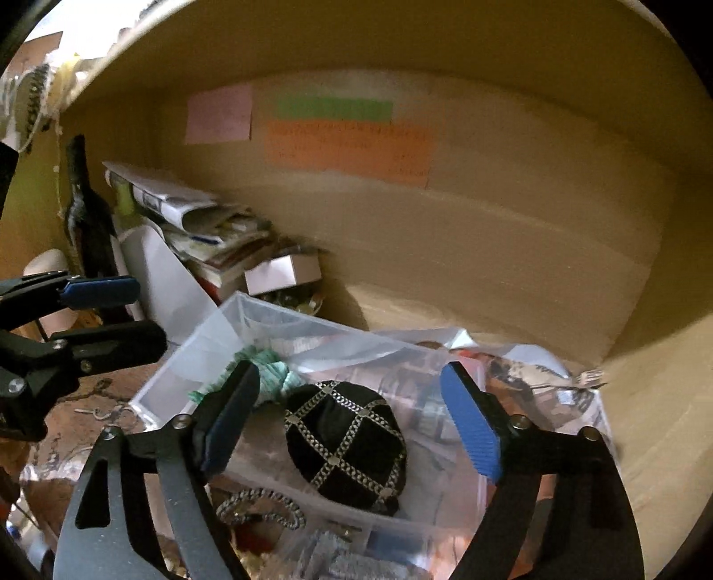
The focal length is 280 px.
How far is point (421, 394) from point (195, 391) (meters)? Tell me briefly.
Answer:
roughly 0.230 meters
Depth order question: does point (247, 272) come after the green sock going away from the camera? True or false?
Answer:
true
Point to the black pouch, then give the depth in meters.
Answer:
(348, 446), 0.195 meters
